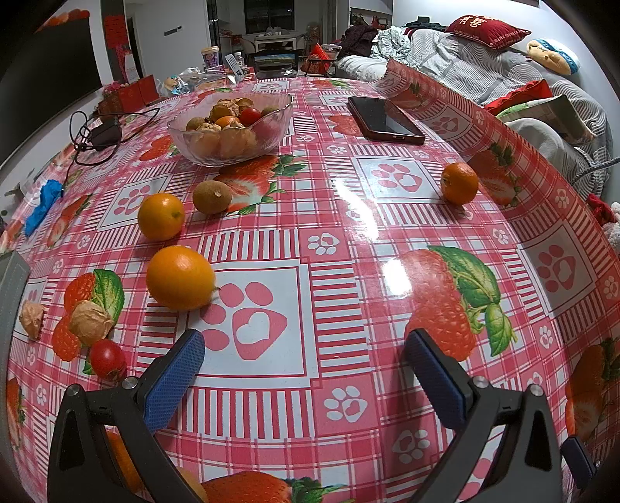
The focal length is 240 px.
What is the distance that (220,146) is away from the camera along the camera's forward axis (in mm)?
172

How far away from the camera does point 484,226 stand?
0.157 meters

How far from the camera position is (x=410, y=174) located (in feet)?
0.637

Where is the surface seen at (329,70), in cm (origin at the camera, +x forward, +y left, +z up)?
(170.5, -24.9, 185.1)

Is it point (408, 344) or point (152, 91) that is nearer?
point (408, 344)

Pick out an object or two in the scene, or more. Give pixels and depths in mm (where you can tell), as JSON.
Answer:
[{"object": "glass bowl", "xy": [231, 127]}, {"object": "lone mandarin", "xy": [458, 183], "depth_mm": 152}, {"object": "kiwi", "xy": [212, 197], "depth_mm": 148}, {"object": "tablecloth", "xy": [333, 185], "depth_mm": 181}]

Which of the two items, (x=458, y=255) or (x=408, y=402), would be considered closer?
(x=408, y=402)

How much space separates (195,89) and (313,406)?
94.8 centimetres

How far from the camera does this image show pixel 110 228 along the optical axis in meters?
0.162

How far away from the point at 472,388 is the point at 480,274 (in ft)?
0.336

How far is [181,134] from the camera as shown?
167 mm

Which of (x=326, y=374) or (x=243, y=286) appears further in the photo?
(x=243, y=286)

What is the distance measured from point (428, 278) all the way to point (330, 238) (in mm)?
66

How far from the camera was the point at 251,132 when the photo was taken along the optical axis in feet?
0.557

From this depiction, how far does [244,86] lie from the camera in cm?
40.1

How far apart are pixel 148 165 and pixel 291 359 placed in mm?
269

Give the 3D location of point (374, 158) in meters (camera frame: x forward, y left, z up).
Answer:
(0.208, -0.069, 0.103)

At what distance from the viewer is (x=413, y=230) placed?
0.153 m
